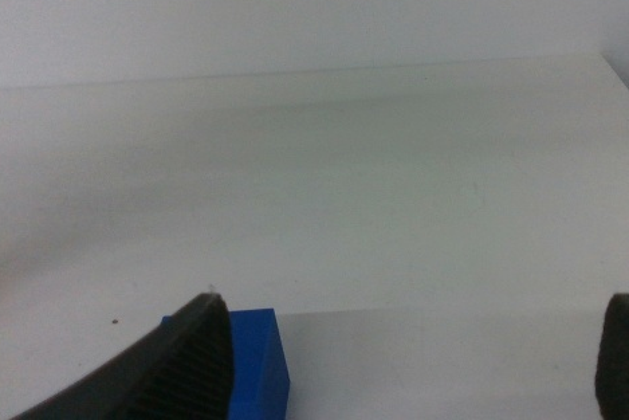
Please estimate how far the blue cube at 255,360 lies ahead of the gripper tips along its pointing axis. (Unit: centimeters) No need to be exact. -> Around 11 cm to go.
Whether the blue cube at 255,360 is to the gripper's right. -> No
